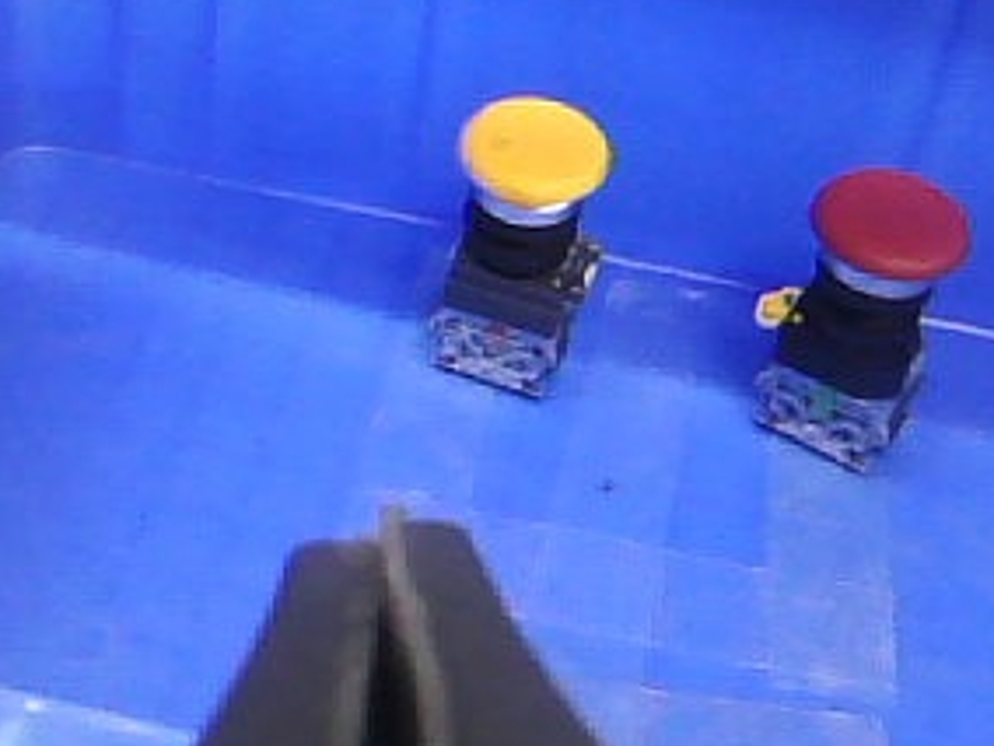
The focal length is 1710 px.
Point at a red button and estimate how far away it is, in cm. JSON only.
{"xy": [887, 222], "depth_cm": 41.3}
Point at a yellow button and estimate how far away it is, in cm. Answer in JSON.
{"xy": [537, 152], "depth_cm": 42.1}
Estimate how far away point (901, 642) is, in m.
0.401
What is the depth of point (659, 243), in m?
0.497
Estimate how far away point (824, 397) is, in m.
0.438
